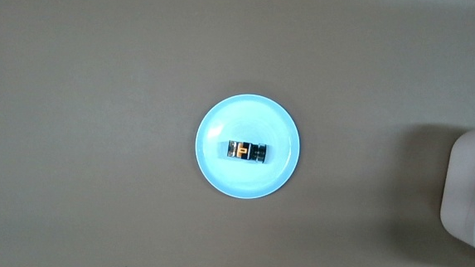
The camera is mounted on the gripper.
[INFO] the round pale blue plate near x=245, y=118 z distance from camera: 23 inches.
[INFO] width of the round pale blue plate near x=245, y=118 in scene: 7 inches.
